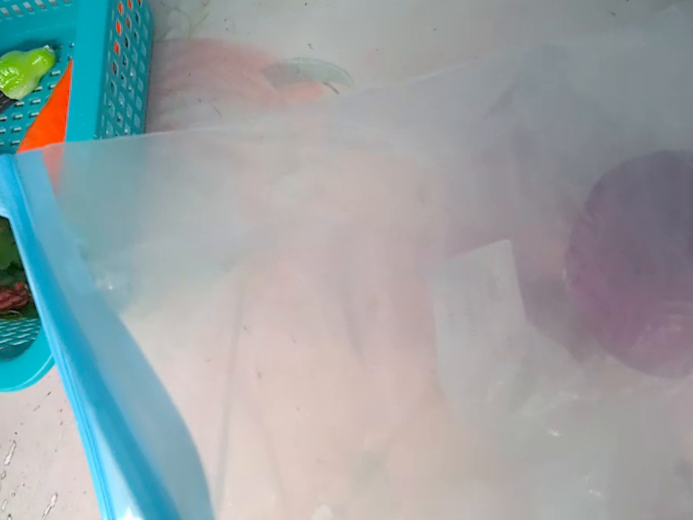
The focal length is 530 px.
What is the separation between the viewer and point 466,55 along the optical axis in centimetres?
30.3

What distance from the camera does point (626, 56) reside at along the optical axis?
0.290 metres

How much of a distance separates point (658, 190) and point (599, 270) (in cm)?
3.8

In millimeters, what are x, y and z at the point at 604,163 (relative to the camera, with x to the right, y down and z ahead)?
(106, -39, 278)

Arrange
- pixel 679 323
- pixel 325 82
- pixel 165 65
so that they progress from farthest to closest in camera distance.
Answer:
1. pixel 165 65
2. pixel 325 82
3. pixel 679 323

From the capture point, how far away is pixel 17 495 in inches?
11.95

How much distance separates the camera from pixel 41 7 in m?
0.334

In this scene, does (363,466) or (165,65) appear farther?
(165,65)

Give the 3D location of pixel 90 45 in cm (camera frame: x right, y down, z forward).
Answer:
(-11.9, -9.4, 23.3)

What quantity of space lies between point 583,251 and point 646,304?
3.0 cm

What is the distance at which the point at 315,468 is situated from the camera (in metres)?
0.274

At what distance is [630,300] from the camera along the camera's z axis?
0.260m

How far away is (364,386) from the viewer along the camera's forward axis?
281 mm

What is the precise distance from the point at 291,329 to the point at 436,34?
0.534 feet

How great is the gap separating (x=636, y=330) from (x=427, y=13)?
6.85 inches

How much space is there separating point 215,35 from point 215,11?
0.051ft

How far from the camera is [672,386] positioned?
255 millimetres

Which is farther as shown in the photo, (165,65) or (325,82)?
(165,65)

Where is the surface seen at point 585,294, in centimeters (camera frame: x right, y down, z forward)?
(9.6, 1.5, 26.5)

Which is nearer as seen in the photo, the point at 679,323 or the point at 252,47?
the point at 679,323

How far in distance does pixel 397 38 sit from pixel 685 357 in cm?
18.9

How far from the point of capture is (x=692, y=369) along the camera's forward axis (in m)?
0.254

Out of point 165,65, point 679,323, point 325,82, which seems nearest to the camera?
point 679,323
